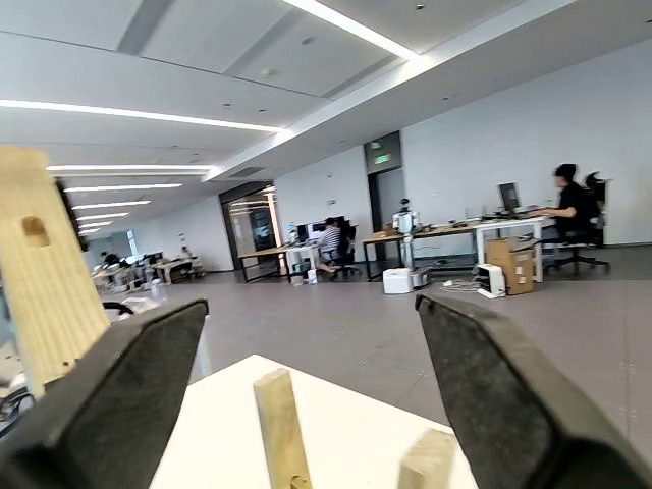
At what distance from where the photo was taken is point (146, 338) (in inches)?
2.67

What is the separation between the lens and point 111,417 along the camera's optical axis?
5.9 centimetres

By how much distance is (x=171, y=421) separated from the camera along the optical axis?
0.078 meters

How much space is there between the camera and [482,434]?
68 millimetres

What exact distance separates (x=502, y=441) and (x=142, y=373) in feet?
0.250

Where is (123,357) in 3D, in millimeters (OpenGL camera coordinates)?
(-40, -17, -62)

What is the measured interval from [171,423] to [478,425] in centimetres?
7.4

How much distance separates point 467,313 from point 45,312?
18.0 cm

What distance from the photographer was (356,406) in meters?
0.569

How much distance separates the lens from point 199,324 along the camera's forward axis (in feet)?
0.305

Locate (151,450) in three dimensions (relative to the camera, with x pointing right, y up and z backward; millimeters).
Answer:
(-38, -41, -70)

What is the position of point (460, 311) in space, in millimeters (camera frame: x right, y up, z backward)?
(34, -10, -75)

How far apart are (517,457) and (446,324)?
0.103 feet

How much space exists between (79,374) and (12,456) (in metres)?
0.016

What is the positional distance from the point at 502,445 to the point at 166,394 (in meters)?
0.076

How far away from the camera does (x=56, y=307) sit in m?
0.149

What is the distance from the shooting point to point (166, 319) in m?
0.076

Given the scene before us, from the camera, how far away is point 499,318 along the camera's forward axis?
70mm
